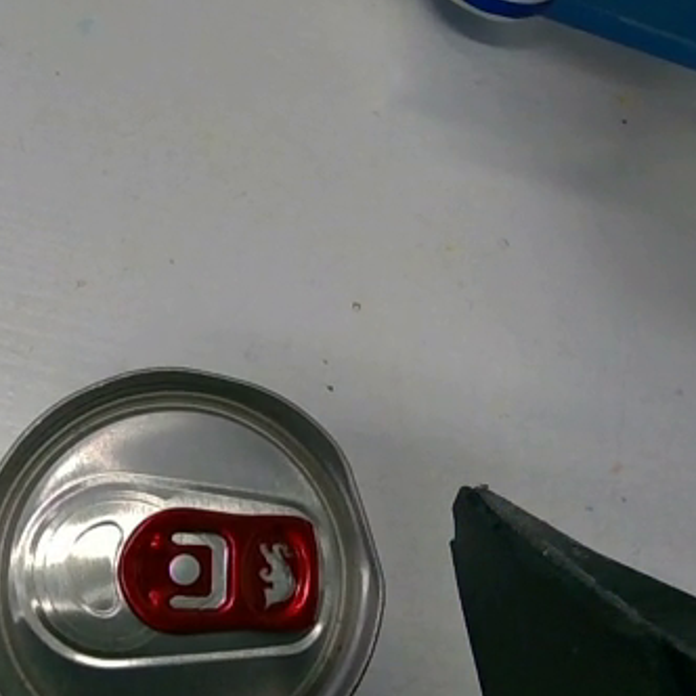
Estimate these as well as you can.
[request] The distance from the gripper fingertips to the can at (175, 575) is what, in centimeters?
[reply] 4.3
